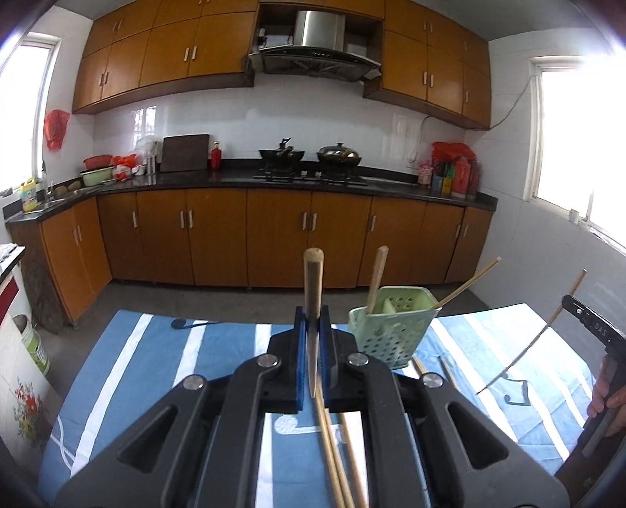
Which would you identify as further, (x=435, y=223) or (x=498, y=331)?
(x=435, y=223)

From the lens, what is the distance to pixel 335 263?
1.60 m

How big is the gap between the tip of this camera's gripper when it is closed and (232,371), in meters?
0.30

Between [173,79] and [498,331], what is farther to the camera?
[173,79]

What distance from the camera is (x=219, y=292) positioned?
1.58m

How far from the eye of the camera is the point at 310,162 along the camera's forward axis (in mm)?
1734

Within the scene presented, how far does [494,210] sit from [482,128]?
0.76 m

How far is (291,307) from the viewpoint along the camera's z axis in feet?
5.04

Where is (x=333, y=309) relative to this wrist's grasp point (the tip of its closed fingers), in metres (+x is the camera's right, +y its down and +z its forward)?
(0.140, 0.323, 1.415)

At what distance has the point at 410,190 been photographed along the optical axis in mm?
1597

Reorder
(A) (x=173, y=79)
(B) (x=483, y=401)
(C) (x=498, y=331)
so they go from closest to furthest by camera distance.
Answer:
(B) (x=483, y=401) → (C) (x=498, y=331) → (A) (x=173, y=79)

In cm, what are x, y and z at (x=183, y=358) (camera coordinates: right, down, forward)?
(-22.6, 18.1, 35.1)

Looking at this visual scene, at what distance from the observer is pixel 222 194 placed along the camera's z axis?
51.09 inches

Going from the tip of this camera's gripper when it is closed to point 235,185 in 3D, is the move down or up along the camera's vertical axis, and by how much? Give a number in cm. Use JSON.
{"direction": "up", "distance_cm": 43.6}

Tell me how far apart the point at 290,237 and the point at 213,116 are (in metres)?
1.19

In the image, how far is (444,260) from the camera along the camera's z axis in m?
1.71

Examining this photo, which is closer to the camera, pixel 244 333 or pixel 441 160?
pixel 244 333

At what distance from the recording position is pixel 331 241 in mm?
1522

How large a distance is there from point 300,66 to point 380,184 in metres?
1.06

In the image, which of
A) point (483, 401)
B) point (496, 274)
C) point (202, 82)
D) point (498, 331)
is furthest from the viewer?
point (496, 274)

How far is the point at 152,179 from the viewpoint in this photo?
4.509 ft

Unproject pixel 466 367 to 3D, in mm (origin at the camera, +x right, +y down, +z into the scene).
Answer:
(316, 231, 376)

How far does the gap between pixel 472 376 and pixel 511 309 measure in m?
0.40

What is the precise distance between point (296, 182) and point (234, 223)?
442 mm

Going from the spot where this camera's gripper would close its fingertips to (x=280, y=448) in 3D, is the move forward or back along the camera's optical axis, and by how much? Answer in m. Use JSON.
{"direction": "forward", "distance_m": 0.108}

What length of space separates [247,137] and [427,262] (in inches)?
66.66

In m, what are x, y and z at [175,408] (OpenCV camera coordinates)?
(-0.041, 0.046, 0.053)
